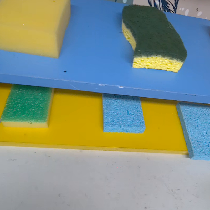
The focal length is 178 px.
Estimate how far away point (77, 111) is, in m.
0.332
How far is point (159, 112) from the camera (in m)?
0.368
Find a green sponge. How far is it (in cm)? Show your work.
Location: (27, 105)
Edges: (5, 104), (49, 109)
Size in pixels = √((49 − 5)² + (109 − 104)²) = 44 px
Physical size ≈ 7.0 cm
Depth = focal length × physical size / size in pixels = 178 × 7.0 / 44 = 28.3 cm
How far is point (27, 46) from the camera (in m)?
0.189
